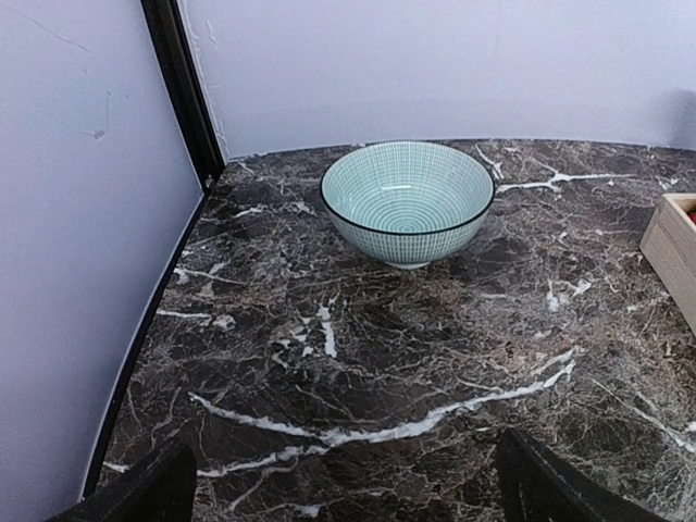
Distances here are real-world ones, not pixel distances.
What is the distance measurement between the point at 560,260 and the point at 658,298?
0.278 ft

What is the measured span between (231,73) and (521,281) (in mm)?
367

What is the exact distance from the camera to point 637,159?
336mm

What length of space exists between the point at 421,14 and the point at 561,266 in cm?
28.7

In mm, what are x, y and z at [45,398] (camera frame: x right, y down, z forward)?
(-189, 88, 178)

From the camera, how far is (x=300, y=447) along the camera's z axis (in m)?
0.17

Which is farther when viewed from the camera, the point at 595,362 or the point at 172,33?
the point at 172,33

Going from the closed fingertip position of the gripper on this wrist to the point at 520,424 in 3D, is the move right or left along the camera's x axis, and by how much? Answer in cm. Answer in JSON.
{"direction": "right", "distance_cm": 9.1}

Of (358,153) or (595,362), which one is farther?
(358,153)

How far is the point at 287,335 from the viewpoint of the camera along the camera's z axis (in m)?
0.23

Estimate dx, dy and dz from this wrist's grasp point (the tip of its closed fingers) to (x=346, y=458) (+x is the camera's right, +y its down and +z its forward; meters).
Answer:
(0.001, 0.042, 0.075)

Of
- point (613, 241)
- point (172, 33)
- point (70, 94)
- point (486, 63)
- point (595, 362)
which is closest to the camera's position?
point (595, 362)

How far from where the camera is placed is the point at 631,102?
354 mm

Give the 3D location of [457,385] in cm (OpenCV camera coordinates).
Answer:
(6.4, 6.7, 18.8)

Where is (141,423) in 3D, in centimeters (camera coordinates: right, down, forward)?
(-11.8, 9.6, 18.8)

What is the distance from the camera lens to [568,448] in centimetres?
14.9

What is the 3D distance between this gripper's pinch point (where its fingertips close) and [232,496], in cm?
10.5

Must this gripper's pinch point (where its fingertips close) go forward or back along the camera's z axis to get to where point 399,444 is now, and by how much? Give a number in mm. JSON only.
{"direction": "forward", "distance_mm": 77}

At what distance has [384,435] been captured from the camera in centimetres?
17.4

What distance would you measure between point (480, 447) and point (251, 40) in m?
0.42

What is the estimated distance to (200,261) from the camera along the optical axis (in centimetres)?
28.8

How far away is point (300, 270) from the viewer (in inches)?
10.54

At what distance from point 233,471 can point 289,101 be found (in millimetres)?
375

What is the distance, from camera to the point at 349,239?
22.1 cm

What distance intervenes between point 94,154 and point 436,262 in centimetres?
28.1

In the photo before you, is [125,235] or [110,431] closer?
[110,431]

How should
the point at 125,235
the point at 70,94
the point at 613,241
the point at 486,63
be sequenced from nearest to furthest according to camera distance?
the point at 70,94 < the point at 613,241 < the point at 125,235 < the point at 486,63
